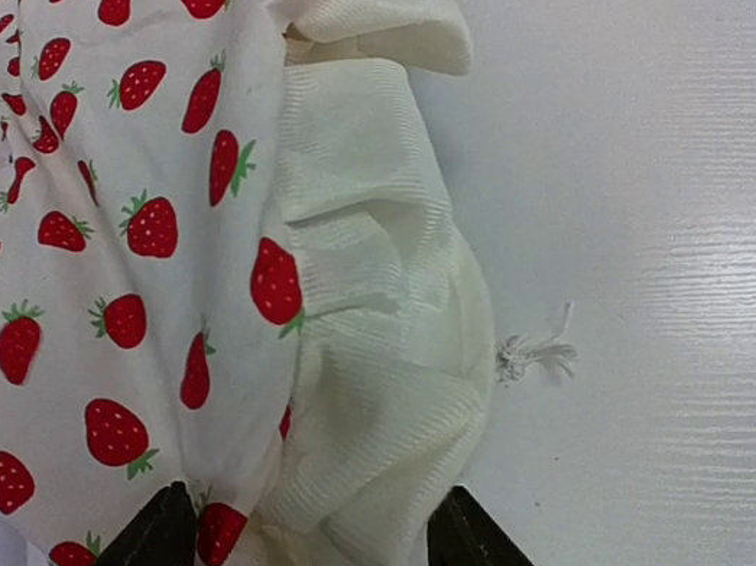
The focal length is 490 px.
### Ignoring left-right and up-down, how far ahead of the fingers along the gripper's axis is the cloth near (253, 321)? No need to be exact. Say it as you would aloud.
Thirty millimetres.

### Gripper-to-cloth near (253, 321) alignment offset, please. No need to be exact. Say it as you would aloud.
Thirteen millimetres to the left / thirty millimetres up.

